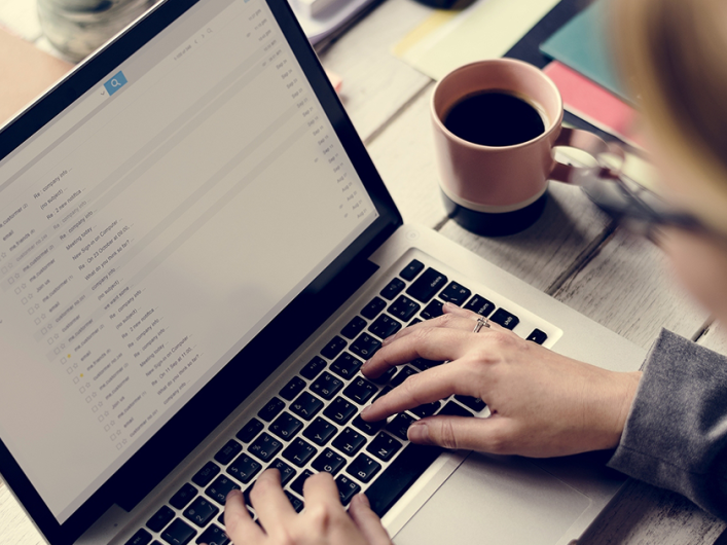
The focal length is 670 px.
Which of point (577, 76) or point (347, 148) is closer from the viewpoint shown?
point (347, 148)

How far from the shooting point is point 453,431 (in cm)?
54

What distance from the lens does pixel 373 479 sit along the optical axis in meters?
0.54

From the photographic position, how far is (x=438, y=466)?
0.55 m

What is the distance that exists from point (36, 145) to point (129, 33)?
0.34 feet

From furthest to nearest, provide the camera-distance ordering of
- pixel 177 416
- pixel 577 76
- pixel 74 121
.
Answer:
pixel 577 76 > pixel 177 416 > pixel 74 121

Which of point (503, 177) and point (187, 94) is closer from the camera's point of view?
point (187, 94)

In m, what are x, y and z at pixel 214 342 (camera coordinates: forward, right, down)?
(0.56, -0.13, 0.06)

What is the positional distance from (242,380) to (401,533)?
18cm

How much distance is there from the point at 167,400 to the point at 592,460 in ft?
1.15

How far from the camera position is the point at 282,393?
23.1 inches

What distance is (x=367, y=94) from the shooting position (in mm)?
820

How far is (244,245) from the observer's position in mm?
558

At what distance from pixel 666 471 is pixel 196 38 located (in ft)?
1.62

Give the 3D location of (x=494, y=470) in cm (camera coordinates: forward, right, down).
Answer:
(55, 11, 16)

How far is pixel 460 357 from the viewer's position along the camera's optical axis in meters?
0.57

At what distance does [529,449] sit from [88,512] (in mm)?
345

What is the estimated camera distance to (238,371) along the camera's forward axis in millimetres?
576

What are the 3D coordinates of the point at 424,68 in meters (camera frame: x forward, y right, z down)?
(0.82, 0.07, -0.25)

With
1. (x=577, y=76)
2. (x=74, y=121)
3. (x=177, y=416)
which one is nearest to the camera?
(x=74, y=121)

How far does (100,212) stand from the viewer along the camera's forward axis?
1.59 ft

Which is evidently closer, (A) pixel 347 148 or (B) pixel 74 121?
(B) pixel 74 121

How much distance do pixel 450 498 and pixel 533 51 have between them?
54 centimetres
